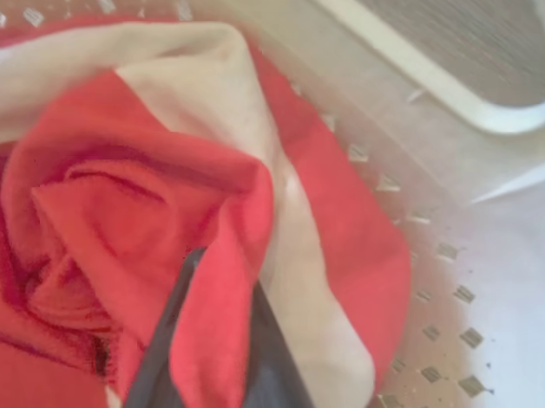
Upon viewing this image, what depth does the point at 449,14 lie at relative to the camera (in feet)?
0.966

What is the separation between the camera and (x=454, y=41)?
0.289 metres

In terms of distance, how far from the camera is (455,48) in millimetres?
286

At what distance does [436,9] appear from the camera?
29.4 centimetres
